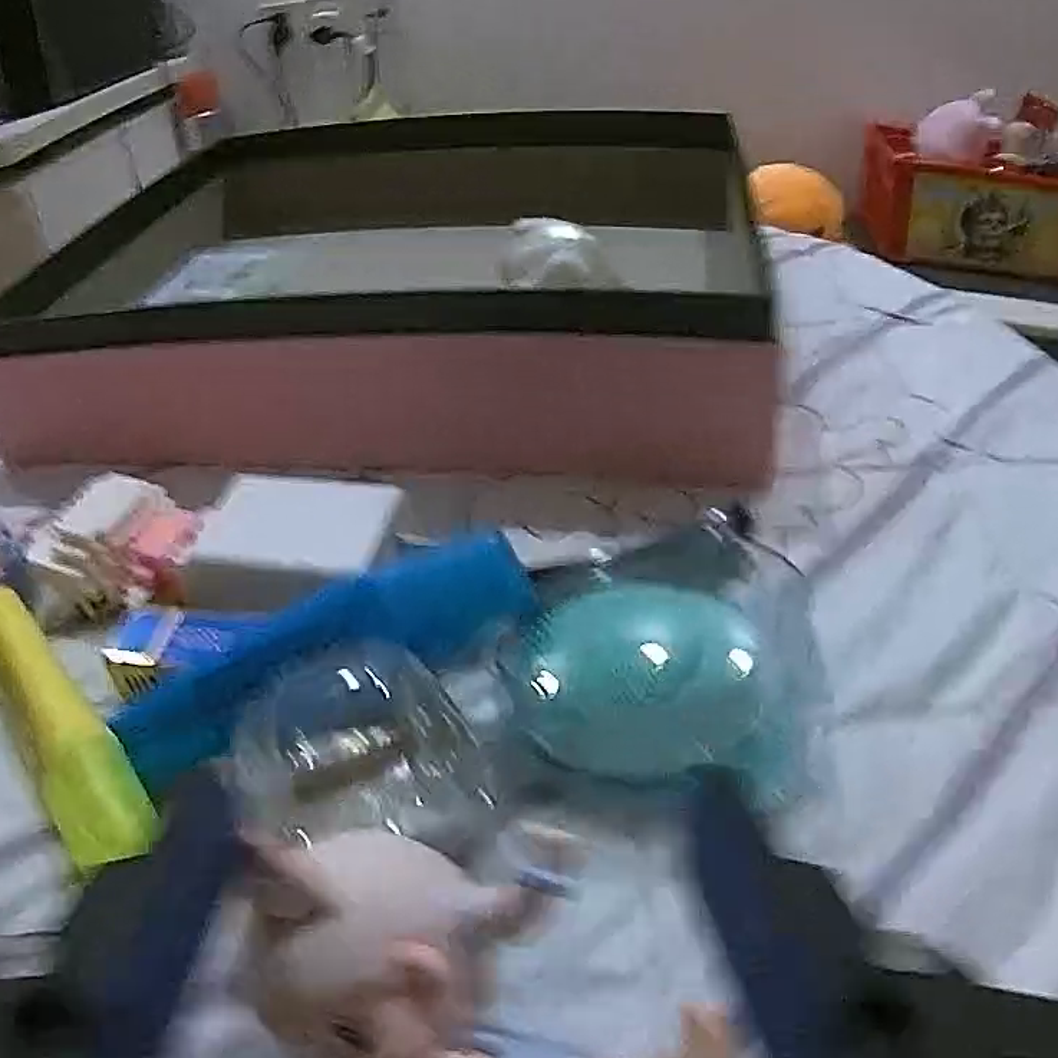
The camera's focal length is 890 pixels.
Does the teal ball measure less than 3.3cm from side to side? (Y/N) Answer: N.
which one closer to camera, the pig doll or the teal ball? Answer: The pig doll.
